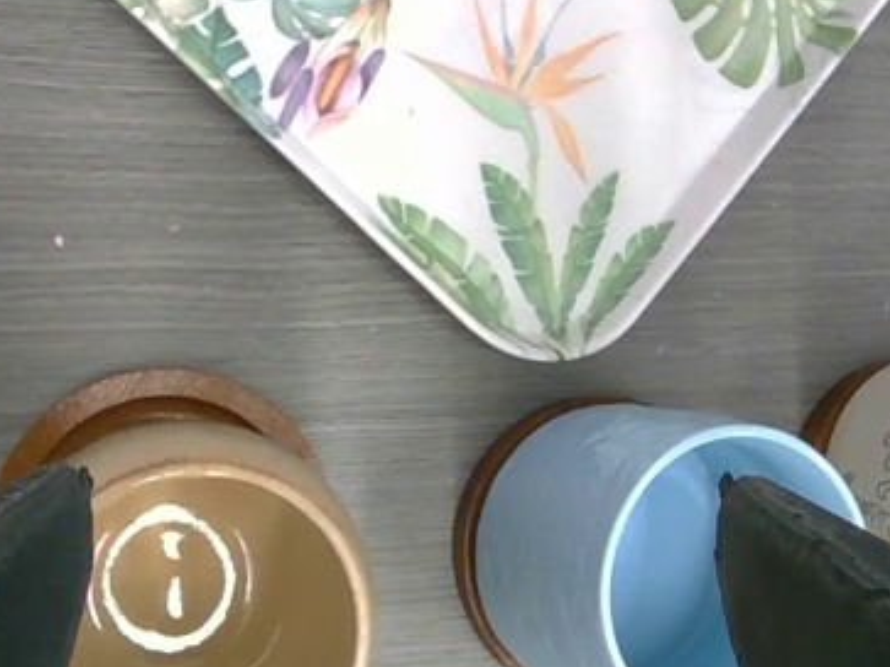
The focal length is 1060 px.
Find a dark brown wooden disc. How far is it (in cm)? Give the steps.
Position in the image: (155, 396)
Edges: (27, 430), (284, 413)
Size in the image = √((284 - 27)² + (430 - 413)²) = 258 px
Actual size ≈ 8.0 cm
Depth = focal length · actual size / size in the image = 1060 · 8.0 / 258 = 32.9 cm
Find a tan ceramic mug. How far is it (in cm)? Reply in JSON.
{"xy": [221, 648], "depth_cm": 31.5}
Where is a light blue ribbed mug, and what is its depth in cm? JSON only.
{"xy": [589, 587], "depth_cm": 29.1}
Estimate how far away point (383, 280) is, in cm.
37.1
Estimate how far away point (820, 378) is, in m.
0.423
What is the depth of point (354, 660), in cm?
26.4
